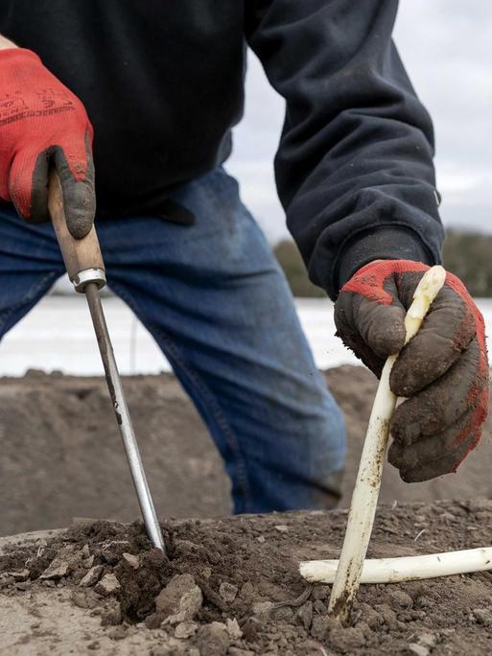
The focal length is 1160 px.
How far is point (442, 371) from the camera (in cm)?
76.2
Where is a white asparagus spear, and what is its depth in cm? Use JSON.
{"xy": [374, 461], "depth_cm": 76.4}
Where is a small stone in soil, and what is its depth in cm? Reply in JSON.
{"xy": [179, 599], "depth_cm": 77.9}
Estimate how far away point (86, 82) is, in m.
1.130
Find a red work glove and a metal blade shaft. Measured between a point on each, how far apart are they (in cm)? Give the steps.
Red work glove: at (421, 363), depth ≈ 75.1 cm
Metal blade shaft: at (123, 417), depth ≈ 87.9 cm
Offset in the image plane ≈ 21.2 cm
Depth offset = 87.9 - 75.1 = 12.8 cm
Straight-line distance = sqrt(offset in the image plane^2 + depth offset^2) = sqrt(21.2^2 + 12.8^2) = 24.8 cm
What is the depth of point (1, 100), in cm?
95.9
